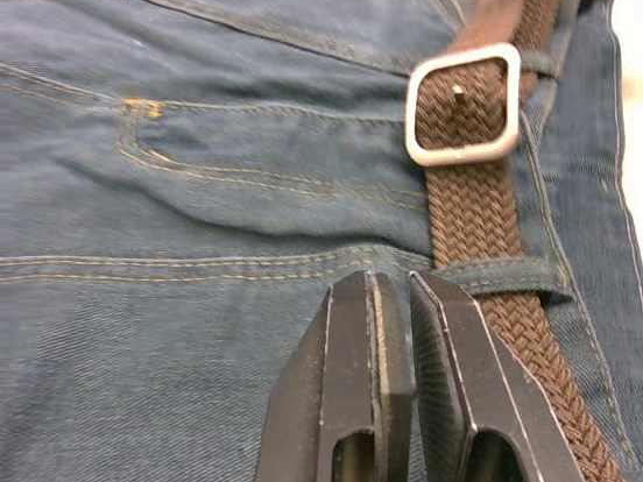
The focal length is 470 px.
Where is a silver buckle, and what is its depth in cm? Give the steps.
Pixel: (497, 148)
Edge pixels: (407, 104), (517, 104)
Apparent size = 517 - 407 = 110 px
Actual size: about 4.2 cm
Distance = focal length * actual size / apparent size = 470 * 4.2 / 110 = 17.9 cm
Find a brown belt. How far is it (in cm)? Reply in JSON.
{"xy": [464, 93], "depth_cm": 17.3}
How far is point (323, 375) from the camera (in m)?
0.064
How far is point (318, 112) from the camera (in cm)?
20.4
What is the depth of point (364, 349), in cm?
6.7
